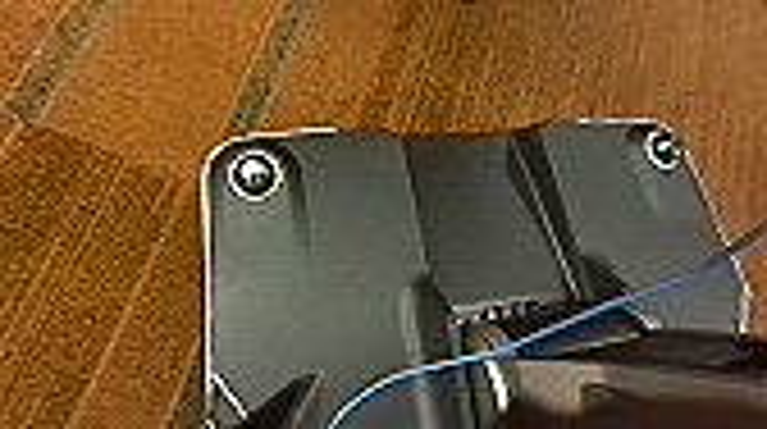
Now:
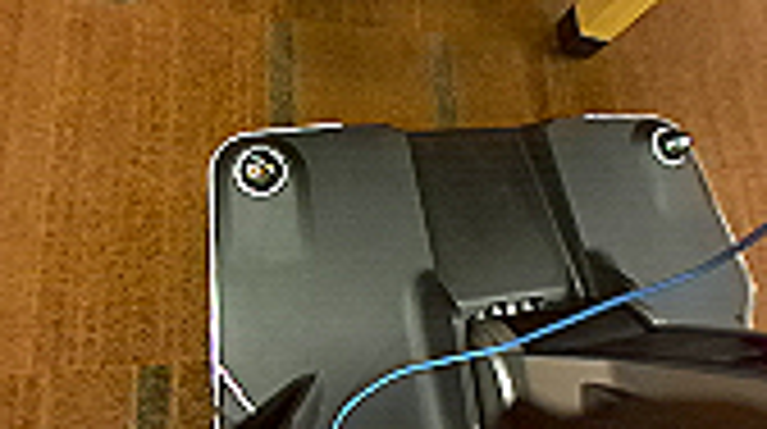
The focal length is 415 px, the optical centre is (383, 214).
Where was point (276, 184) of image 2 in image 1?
moved
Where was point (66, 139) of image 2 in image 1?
[154, 41]
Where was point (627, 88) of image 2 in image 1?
hidden
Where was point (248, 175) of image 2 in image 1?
moved
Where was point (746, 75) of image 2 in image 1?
out of view
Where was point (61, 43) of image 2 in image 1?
out of view
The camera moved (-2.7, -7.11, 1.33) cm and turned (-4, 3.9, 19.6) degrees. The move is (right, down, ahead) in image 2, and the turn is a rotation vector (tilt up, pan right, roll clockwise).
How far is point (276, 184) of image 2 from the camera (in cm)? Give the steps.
Same point in image 1: it moved, so can't triangulate
Estimated depth ≈ 43.9 cm
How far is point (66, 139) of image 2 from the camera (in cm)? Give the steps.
Same point in image 1: (154, 41)
Lens distortion: small
Without the rotation = (154, 41) rotated by (4, -3.9, -19.6) degrees = (55, 97)
Shift in y = 97 − 139 = -42 px
Pixels from centre = 97 − 214 = -117 px
Depth = (focal length × move down − pixels from centre × move ahead) / shift = (415 × (-7.11) − (-117) × 1.33) / (-42) = (-2950.65 − (-155.61)) / (-42) = -2795.04 / (-42) = 66.5 cm
